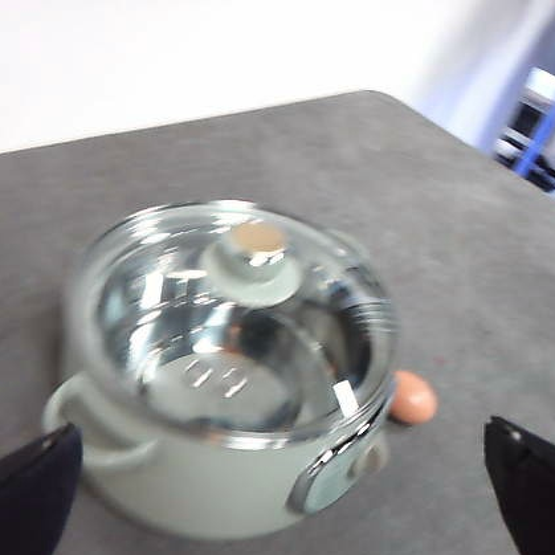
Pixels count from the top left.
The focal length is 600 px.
width of the pot (mm)? Number only.
220
Say the depth of the pot. Report lengths in mm. Number only.
356
